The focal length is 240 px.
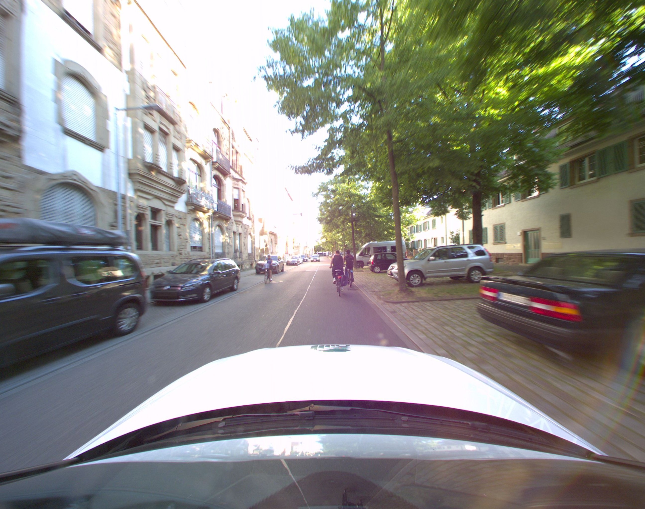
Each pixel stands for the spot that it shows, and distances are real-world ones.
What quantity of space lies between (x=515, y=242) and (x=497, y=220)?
101 inches

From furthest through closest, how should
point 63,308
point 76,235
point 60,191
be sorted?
point 60,191 > point 76,235 > point 63,308

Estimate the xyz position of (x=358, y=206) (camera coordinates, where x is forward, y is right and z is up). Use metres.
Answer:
(20.40, 2.68, 3.86)

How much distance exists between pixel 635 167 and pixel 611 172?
3.01 feet

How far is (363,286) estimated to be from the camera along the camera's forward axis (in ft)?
36.4

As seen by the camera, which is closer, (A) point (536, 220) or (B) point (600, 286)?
(B) point (600, 286)

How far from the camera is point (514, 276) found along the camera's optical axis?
395 cm

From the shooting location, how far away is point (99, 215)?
8761mm

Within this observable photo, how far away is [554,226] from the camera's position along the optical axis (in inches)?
562

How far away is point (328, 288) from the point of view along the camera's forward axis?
10832mm

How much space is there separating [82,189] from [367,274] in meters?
14.2

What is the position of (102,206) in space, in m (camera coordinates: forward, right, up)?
(8.77, -8.18, 1.66)

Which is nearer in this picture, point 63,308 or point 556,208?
point 63,308

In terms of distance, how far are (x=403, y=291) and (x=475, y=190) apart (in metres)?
8.43

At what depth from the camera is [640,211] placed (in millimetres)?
10317

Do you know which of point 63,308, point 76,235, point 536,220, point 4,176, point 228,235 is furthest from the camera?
point 228,235

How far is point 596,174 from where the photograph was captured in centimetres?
1195

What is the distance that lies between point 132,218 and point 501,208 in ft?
76.0

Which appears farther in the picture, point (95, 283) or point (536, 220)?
point (536, 220)

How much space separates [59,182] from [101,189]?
4.44 feet

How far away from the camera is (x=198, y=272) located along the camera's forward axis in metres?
10.2

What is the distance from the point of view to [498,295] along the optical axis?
3771mm

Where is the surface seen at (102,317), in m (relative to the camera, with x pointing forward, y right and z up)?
(4.52, -4.22, -1.20)
